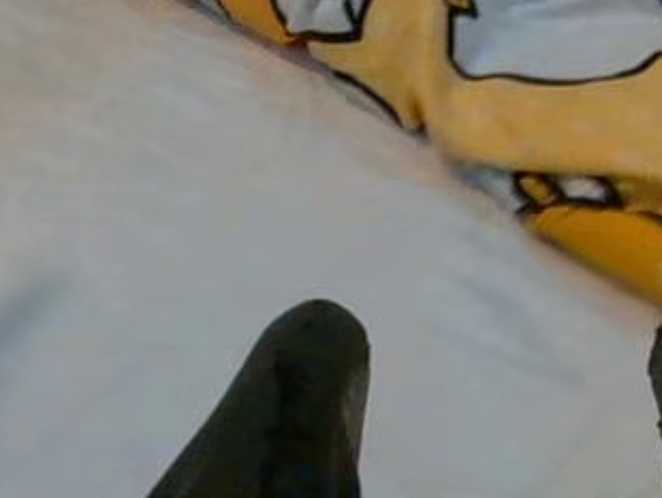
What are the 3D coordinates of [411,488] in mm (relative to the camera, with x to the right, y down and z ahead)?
(26, 77, 271)

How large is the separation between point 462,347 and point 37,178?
0.796 ft

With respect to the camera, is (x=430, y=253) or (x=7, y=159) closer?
(x=430, y=253)

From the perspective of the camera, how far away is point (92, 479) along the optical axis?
29.8cm

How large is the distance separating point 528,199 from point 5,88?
1.077 ft

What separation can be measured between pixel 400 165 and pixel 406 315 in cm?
9.5

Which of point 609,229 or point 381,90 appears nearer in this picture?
point 609,229

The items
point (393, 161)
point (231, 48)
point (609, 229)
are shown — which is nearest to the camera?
point (609, 229)

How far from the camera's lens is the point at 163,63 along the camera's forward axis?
51.5 cm

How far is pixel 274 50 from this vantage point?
506 millimetres

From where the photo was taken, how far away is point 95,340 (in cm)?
34.6

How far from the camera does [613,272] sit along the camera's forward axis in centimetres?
31.4

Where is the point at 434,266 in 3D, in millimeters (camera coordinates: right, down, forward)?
(41, 8, 340)

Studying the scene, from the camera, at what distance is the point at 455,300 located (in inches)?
12.76

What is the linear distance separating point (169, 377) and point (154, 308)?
0.04 m

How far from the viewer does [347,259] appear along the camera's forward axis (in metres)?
0.35

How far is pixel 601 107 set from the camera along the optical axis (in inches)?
13.97

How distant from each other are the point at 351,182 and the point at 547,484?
0.18 m

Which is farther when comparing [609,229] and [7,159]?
[7,159]

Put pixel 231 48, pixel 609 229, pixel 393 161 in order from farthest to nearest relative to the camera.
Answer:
pixel 231 48 > pixel 393 161 > pixel 609 229

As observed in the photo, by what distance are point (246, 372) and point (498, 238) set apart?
270mm

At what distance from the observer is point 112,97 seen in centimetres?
49.3

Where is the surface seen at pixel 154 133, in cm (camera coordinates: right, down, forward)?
(-8.8, -5.8, 45.6)
